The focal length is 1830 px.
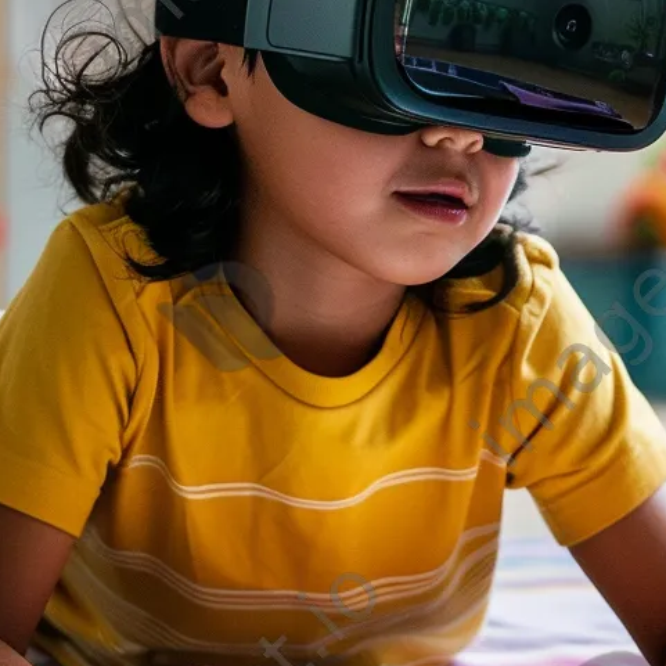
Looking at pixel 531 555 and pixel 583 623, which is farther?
pixel 531 555

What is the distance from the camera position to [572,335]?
36.2 inches

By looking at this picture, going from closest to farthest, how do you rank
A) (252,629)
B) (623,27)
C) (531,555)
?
1. (623,27)
2. (252,629)
3. (531,555)

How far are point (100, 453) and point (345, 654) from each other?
198 mm

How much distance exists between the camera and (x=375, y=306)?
2.86 ft

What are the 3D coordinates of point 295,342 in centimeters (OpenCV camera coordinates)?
(-2, 0, 87)

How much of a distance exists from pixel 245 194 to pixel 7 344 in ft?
0.44

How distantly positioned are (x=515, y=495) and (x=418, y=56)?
1331 mm

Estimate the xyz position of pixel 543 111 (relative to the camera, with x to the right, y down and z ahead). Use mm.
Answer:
(87, -91, 752)

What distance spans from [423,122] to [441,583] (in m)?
0.28

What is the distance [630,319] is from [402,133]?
2406 millimetres

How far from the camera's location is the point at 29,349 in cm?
81

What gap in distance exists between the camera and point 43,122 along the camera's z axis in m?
0.96

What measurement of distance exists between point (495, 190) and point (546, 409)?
15cm

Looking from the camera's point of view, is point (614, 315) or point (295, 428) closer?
point (295, 428)

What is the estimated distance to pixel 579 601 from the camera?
121 cm

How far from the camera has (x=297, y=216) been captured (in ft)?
2.70

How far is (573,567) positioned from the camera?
1.34 meters

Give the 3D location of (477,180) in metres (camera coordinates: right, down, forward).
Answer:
(0.06, -0.07, 0.79)

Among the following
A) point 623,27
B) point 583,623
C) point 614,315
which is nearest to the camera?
point 623,27

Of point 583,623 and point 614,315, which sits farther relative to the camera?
point 614,315

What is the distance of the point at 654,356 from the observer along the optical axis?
10.2 feet

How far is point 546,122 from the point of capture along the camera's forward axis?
2.47 feet
